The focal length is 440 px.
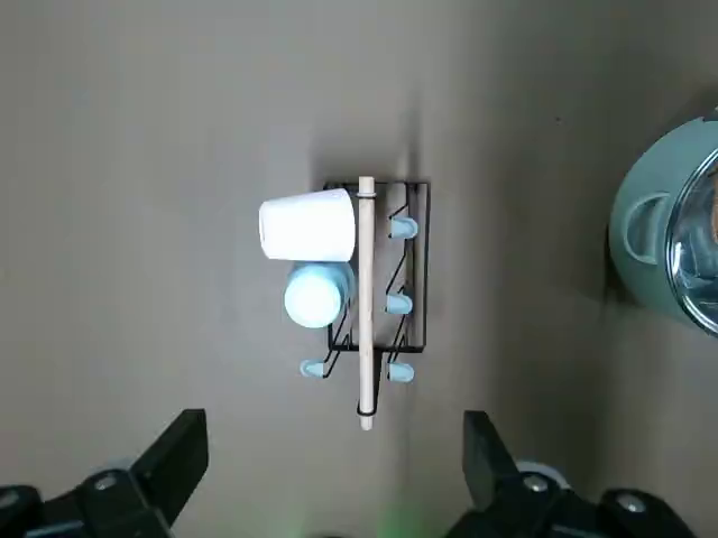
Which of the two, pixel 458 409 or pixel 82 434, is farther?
pixel 82 434

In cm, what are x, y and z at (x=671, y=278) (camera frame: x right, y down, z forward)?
(30.1, 0.3, 41.9)

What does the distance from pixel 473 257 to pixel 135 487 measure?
0.52 m

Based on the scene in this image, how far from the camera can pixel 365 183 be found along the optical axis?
15.05 inches

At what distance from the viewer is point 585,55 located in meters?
0.50

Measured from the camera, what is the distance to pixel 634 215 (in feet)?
1.51

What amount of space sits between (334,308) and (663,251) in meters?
0.32

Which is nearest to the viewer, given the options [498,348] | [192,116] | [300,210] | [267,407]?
[300,210]

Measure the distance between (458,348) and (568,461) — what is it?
233mm

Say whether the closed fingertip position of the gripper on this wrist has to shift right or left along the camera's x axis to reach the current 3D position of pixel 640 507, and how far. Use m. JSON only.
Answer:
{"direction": "right", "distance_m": 0.064}

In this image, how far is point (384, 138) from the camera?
21.31 inches

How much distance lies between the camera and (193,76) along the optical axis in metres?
0.54

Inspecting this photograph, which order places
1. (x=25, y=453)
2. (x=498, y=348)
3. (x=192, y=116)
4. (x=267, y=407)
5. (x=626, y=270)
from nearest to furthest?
(x=626, y=270) < (x=192, y=116) < (x=498, y=348) < (x=267, y=407) < (x=25, y=453)

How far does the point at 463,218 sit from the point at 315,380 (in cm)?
30.6

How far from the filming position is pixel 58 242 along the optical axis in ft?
1.99

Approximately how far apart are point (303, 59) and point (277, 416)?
48.8 cm

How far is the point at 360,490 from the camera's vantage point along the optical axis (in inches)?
25.83

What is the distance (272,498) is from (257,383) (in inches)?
7.65

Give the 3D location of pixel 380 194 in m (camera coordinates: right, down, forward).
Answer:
(0.025, -0.103, 0.556)

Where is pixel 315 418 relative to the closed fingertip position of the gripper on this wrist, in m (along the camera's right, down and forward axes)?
(-0.058, 0.160, 0.481)

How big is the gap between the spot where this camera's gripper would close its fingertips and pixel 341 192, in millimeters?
302

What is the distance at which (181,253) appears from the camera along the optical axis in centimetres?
59.6

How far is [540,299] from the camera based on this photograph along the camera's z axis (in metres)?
0.57

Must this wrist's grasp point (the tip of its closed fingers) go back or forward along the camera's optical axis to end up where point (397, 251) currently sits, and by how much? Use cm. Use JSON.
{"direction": "forward", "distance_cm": 41.3}

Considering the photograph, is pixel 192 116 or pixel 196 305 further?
pixel 196 305

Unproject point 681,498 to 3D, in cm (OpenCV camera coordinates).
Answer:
(45.3, 31.6, 61.1)

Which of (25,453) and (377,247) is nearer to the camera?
(377,247)
